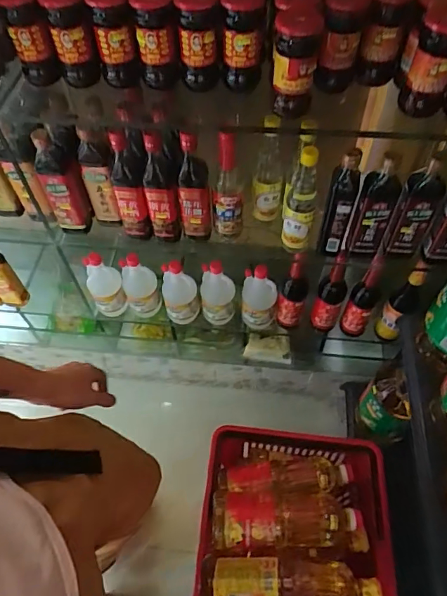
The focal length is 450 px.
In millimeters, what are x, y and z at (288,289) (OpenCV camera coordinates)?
(163, -20, 1124)

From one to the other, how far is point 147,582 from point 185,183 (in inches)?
43.80

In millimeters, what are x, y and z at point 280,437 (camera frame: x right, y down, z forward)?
(113, 278, 890)

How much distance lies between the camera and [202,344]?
1394mm

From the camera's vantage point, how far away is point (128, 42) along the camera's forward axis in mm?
712

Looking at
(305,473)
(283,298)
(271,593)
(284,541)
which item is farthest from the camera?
(283,298)

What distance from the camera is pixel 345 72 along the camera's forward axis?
73.1 cm

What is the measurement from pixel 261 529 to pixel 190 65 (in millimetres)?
762

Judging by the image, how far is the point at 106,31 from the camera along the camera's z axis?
27.50 inches

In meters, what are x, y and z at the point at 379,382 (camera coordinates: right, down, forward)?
(0.409, 0.221, 1.168)

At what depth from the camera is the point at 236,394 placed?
1.640 m

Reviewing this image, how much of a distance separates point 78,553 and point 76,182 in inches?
26.17

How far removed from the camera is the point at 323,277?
41.72 inches

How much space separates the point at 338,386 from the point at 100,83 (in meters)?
1.194

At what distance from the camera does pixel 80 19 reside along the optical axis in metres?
0.681

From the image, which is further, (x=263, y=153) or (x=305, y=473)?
(x=263, y=153)

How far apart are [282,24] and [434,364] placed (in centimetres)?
76.9

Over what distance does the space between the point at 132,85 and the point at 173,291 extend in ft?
1.665

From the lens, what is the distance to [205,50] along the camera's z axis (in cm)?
70.5

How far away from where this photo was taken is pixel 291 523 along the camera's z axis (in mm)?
730

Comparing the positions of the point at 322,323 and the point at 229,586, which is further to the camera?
the point at 322,323

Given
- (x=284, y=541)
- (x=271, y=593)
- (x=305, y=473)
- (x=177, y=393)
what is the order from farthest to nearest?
(x=177, y=393), (x=305, y=473), (x=284, y=541), (x=271, y=593)

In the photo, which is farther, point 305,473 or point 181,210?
point 181,210
